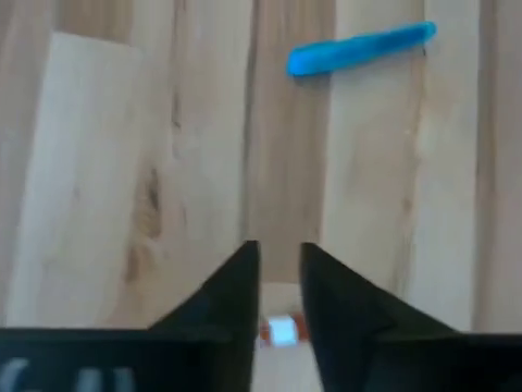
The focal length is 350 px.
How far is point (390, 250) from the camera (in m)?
0.174
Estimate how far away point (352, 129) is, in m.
0.175
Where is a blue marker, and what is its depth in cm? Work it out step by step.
Position in the image: (360, 50)
Edge pixels: (359, 35), (365, 64)
Span in pixels = √((365 - 359)² + (64 - 35)²) = 30 px
Real span ≈ 1.4 cm
Distance = focal length · real span / span in pixels = 350 · 1.4 / 30 = 16.3 cm
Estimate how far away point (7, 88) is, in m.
0.145
